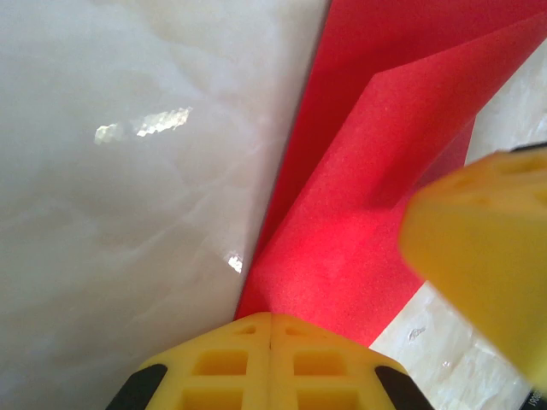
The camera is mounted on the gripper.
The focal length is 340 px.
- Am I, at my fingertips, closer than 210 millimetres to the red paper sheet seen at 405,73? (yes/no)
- Yes
